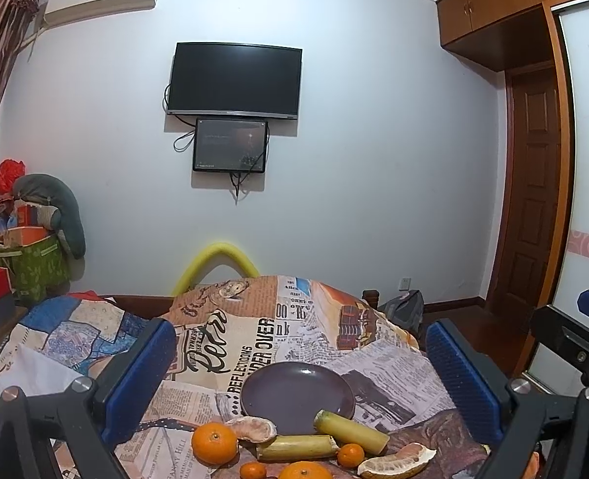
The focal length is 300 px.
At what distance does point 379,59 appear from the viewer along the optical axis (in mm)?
1658

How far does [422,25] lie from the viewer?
165.2 cm

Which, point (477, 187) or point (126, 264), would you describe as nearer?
point (126, 264)

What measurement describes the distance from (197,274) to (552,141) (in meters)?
2.568

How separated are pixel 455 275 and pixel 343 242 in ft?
3.462

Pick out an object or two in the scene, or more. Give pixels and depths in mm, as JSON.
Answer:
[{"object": "dark purple plate", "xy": [296, 387], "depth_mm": 501}, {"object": "newspaper-print cloth", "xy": [223, 341], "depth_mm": 689}, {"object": "patchwork quilt", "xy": [71, 331], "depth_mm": 793}]

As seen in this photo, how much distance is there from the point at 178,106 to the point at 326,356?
1440mm

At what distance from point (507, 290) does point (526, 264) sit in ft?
0.916

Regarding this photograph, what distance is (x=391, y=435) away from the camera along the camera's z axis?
382 millimetres

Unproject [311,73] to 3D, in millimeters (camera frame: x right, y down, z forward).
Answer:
(96, -989, 1601)

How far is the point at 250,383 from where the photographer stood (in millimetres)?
488

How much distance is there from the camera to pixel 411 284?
2070 mm

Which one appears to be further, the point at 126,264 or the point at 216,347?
the point at 126,264

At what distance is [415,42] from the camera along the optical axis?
1.674 m

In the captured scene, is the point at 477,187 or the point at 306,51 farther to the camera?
the point at 477,187

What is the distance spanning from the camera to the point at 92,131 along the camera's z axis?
139.7 cm

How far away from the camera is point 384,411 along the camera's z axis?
0.437 meters

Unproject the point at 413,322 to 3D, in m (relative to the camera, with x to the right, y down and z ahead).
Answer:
(0.705, 0.492, 1.646)
